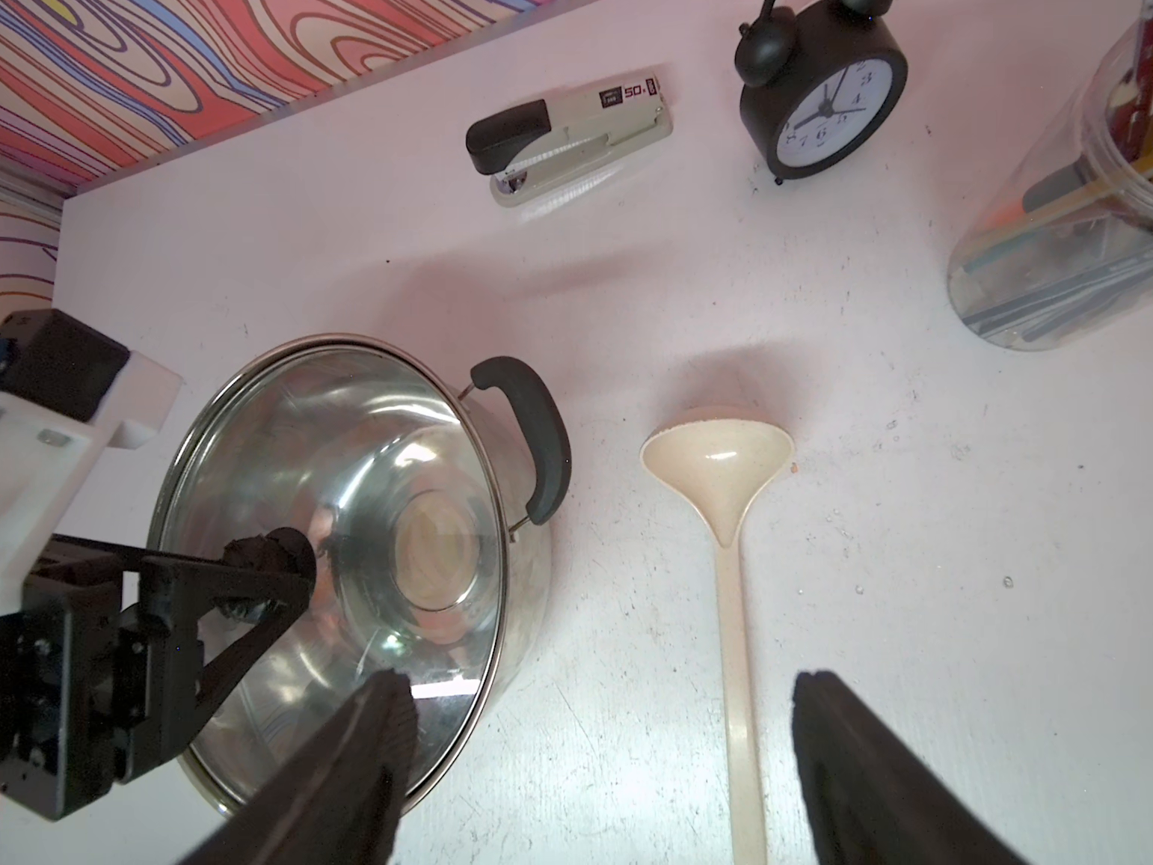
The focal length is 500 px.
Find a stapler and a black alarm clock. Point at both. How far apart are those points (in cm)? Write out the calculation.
Stapler: at (549, 140), depth ≈ 37.1 cm
Black alarm clock: at (819, 62), depth ≈ 27.6 cm
Offset across the image ≈ 16.0 cm
Depth offset = 37.1 - 27.6 = 9.5 cm
Straight-line distance = √(offset across the image² + depth offset²) = √(16.0² + 9.5²) = 18.6 cm
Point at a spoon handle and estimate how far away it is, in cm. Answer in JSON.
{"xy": [744, 766], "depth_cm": 31.1}
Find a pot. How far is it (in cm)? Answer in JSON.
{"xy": [335, 442], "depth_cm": 39.0}
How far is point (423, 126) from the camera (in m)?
0.47
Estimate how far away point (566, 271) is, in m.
0.40
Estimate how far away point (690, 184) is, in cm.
38.1
